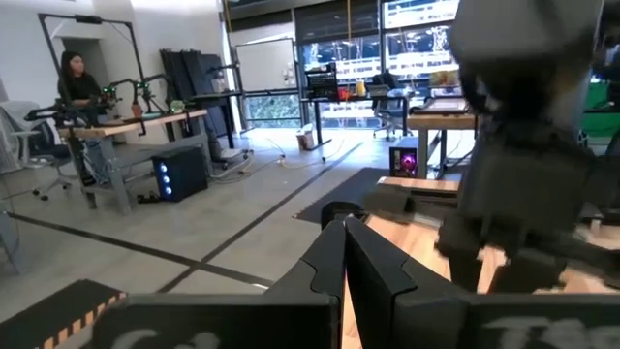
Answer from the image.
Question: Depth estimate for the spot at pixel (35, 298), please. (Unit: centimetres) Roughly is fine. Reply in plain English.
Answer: The camera is 186cm from the spot at pixel (35, 298).

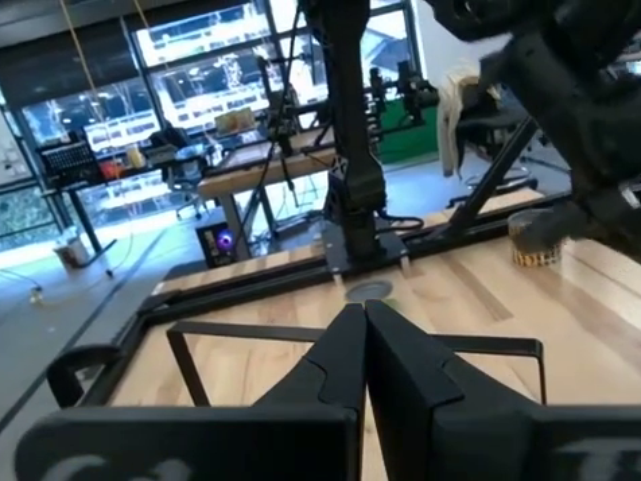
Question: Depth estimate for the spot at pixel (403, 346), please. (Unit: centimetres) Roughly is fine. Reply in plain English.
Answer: The camera is 8cm from the spot at pixel (403, 346).

